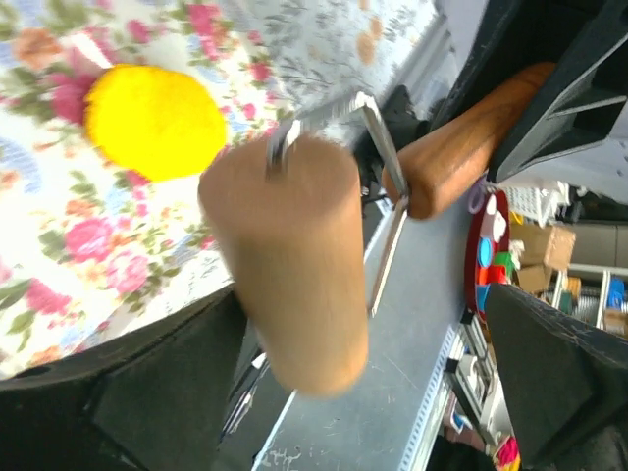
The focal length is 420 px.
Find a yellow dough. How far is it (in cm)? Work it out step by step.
Position in the image: (154, 122)
Edge pixels: (133, 169), (177, 73)
Apparent size = sqrt((177 - 133)^2 + (169 - 73)^2) = 106 px
Real size ≈ 7.5 cm
Distance from the camera = focal length * real size / apparent size = 420 * 7.5 / 106 = 29.7 cm
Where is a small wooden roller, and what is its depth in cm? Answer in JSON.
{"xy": [279, 186], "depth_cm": 9.9}
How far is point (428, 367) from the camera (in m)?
0.761
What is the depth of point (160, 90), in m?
0.291
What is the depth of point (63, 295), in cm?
26.5
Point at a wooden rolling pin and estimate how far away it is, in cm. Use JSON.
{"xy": [444, 161], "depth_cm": 15.5}
